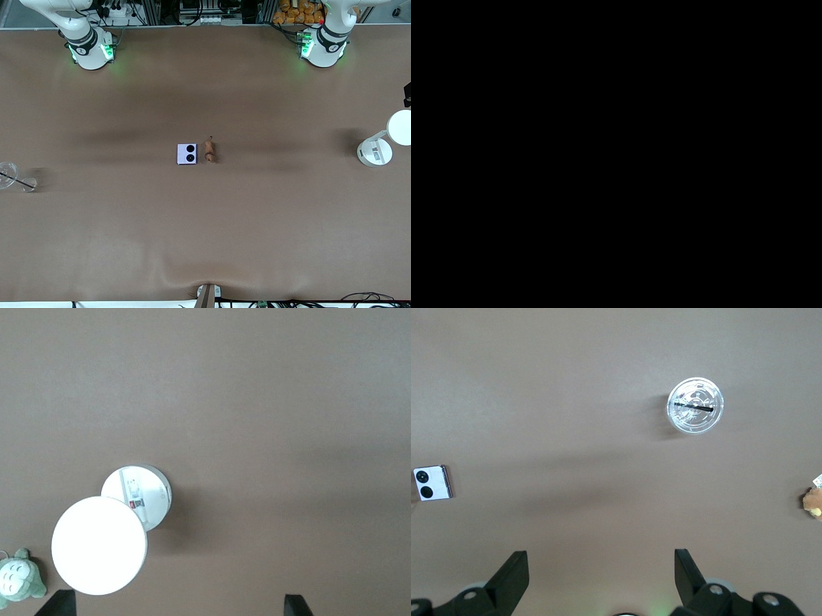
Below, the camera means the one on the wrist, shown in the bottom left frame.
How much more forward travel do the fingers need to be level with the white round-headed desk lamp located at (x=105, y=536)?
The white round-headed desk lamp located at (x=105, y=536): 0.259 m.

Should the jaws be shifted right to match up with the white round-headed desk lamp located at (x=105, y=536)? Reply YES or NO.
NO

